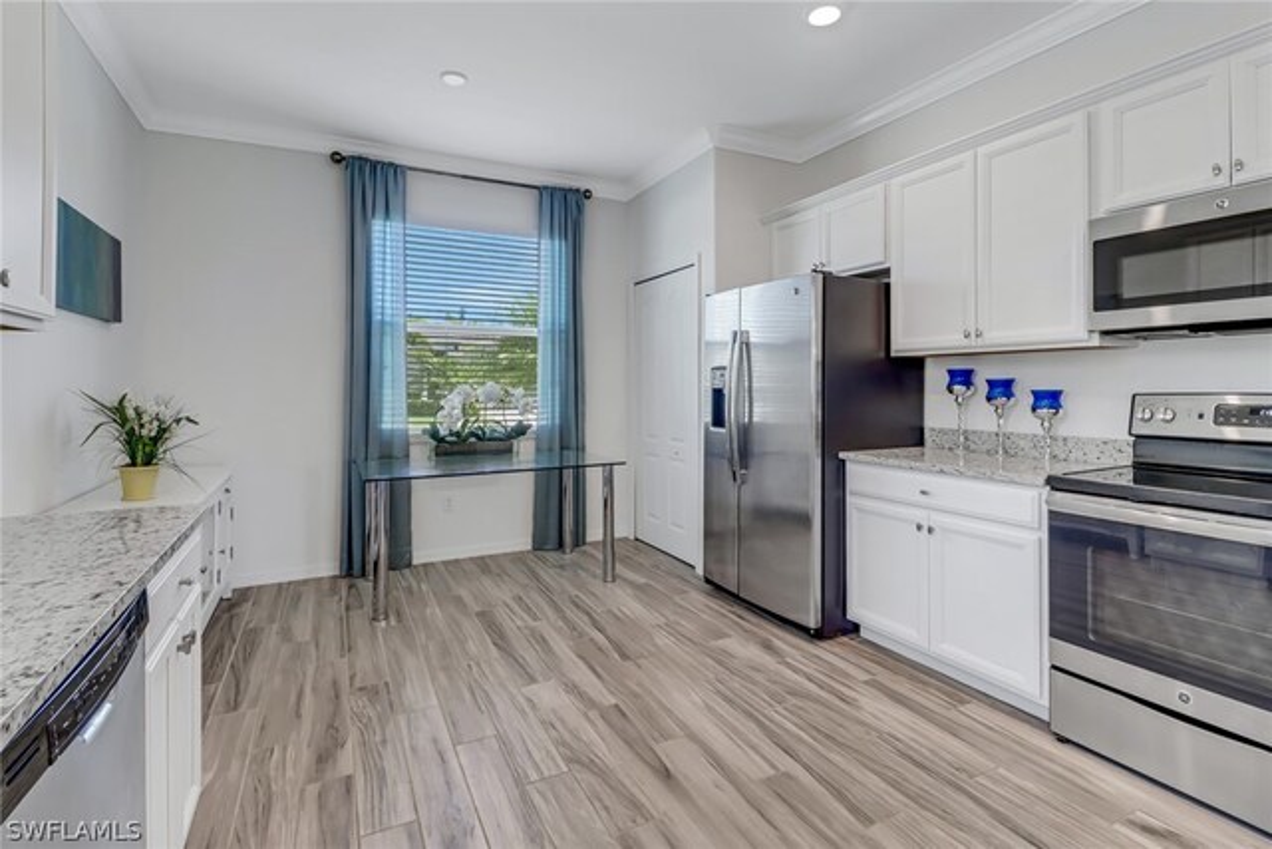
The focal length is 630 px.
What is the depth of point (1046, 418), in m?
2.71
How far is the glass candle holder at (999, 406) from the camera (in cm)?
287.9
